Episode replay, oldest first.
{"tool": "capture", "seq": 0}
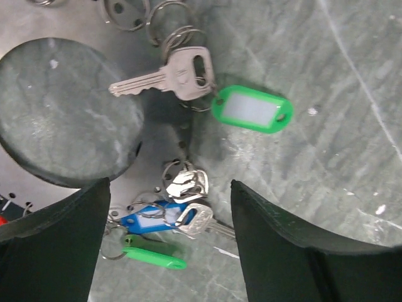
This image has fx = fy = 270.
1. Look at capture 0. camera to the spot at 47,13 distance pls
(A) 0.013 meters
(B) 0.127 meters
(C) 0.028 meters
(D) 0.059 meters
B
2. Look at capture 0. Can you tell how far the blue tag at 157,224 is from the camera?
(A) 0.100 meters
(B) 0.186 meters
B
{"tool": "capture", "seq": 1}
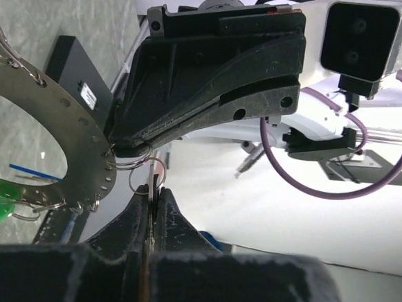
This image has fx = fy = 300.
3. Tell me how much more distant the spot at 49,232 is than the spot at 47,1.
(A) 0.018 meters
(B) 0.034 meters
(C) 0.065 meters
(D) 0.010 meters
C
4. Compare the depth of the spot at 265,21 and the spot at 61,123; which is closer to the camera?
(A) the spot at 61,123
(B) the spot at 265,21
A
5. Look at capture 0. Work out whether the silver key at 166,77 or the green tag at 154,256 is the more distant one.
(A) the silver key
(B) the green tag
B
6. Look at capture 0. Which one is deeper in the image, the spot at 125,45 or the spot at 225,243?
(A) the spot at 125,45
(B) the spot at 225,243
B
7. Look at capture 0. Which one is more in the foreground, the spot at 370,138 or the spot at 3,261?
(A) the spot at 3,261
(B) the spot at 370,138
A
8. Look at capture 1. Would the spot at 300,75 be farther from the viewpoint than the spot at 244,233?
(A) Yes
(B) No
B
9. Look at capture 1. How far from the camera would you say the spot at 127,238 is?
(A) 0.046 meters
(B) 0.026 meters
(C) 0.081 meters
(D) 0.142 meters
C
